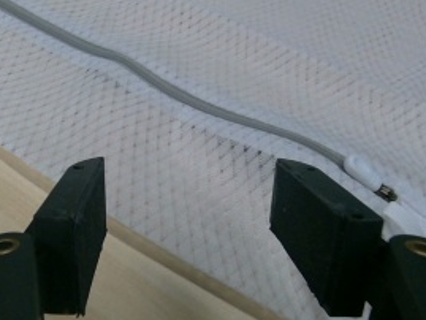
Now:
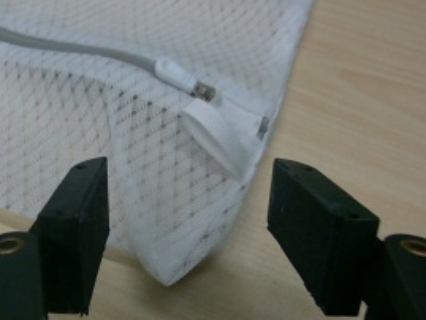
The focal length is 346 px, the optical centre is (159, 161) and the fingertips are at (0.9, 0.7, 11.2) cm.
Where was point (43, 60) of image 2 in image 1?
[231, 132]
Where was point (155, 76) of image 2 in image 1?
[344, 170]
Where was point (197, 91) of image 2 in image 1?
[380, 190]
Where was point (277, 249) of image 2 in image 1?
out of view
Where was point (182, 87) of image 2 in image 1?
[369, 185]
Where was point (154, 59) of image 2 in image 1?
[342, 153]
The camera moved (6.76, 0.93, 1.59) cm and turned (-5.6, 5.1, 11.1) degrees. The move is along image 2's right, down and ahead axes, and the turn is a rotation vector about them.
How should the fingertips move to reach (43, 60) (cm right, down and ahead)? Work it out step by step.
Match in image 1: (231, 132)
Lens distortion: small
Corrected for the turn = (231, 132) rotated by (5.6, -5.1, -11.1) degrees = (190, 88)
Disparity in x = 190 - 43 = 147 px
Pixels from centre = 190 - 159 = 31 px
Depth = (focal length * move right - pixels from centre * move ahead) / disparity = (346 * 6.76 - 31 * 1.59) / 147 = (2338.96 - 49.29) / 147 = 2289.67 / 147 = 15.6 cm
Right of the camera = (x - centre x) * depth / focal length = (43 - 159) * 15.6 / 346 = -5.2 cm
Down from the camera = (y - centre y) * depth / focal length = (60 - 161) * 15.6 / 346 = -4.6 cm
Offset = (right, down, depth) - fingertips = (-5.2, -4.6, 15.6) - (0.9, 0.7, 11.2) = (-6.1, -5.3, 4.4) cm
Between the fingers? no
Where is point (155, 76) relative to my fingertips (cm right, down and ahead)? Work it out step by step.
Match in image 1: (344, 170)
Lens distortion: small
Corrected for the turn = (344, 170) rotated by (5.6, -5.1, -11.1) degrees = (303, 105)
Disparity in x = 303 - 155 = 148 px
Pixels from centre = 303 - 159 = 144 px
Depth = (focal length * move right - pixels from centre * move ahead) / disparity = (346 * 6.76 - 144 * 1.59) / 148 = (2338.96 - 228.96) / 148 = 2110 / 148 = 14.3 cm
Right of the camera = (x - centre x) * depth / focal length = (155 - 159) * 14.3 / 346 = -0.2 cm
Down from the camera = (y - centre y) * depth / focal length = (76 - 161) * 14.3 / 346 = -3.5 cm
Offset = (right, down, depth) - fingertips = (-0.2, -3.5, 14.3) - (0.9, 0.7, 11.2) = (-1.1, -4.2, 3.1) cm
Between the fingers? no
